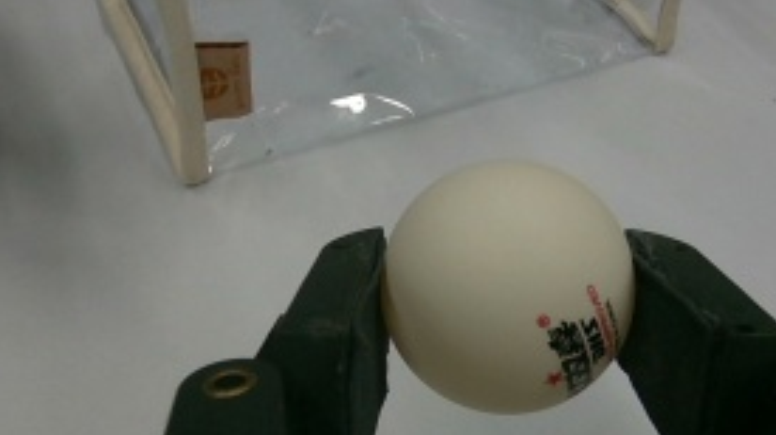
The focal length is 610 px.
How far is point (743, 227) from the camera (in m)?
0.259
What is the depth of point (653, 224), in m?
0.253
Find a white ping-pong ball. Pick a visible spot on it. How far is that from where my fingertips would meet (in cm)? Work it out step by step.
Where the fingertips would meet: at (501, 289), depth ≈ 11.2 cm
White ping-pong ball: at (506, 286), depth ≈ 7.2 cm
Forward = object depth - fingertip depth = 7.2 - 11.2 = -4.0 cm
Right of the fingertips ≈ -0.3 cm
Down from the fingertips ≈ -0.3 cm
Straight-line distance = √(forward² + right² + down²) = √((-4.0)² + (-0.3)² + (-0.3)²) = 4.0 cm
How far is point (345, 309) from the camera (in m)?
0.074
